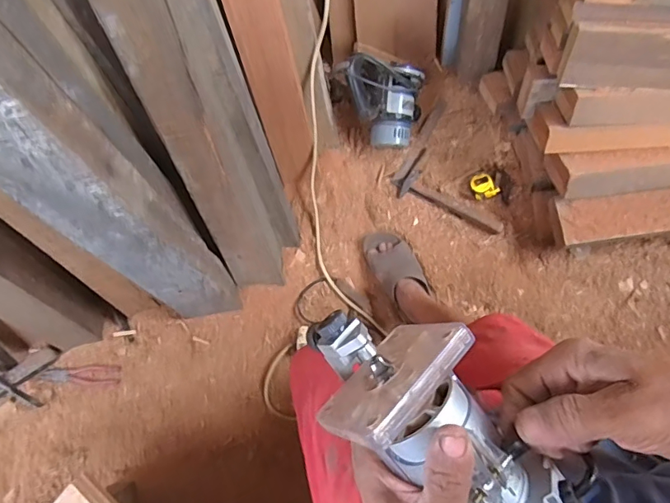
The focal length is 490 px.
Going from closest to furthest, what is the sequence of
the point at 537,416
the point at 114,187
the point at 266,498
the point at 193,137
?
the point at 537,416, the point at 114,187, the point at 193,137, the point at 266,498

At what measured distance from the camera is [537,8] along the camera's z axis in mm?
1198

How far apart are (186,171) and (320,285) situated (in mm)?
446

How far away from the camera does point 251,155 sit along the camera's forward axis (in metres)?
1.055

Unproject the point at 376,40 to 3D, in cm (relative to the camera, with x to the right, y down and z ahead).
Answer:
(11.3, -57.1, 131.4)

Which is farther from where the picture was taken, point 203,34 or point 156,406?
point 156,406

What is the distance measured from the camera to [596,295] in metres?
1.213

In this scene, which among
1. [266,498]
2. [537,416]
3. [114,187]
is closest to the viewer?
[537,416]

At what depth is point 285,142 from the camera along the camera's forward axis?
121.6 cm

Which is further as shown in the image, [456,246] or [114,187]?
[456,246]

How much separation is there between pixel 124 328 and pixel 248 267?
37.3cm

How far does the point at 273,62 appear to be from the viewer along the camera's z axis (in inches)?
41.45

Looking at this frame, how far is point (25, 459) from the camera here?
1219 millimetres

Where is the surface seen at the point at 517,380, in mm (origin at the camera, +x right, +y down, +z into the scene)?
(121, 86, 316)

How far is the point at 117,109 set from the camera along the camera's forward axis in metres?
0.916

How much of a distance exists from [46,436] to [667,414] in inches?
53.80

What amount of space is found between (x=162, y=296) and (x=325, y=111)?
0.587 metres

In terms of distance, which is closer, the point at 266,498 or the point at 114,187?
the point at 114,187

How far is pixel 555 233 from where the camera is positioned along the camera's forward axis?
45.73 inches

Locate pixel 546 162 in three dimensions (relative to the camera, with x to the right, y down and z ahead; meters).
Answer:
(0.523, -0.219, 1.169)

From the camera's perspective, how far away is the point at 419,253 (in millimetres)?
1250

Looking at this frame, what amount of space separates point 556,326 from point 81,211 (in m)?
1.074

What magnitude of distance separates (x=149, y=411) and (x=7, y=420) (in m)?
0.341
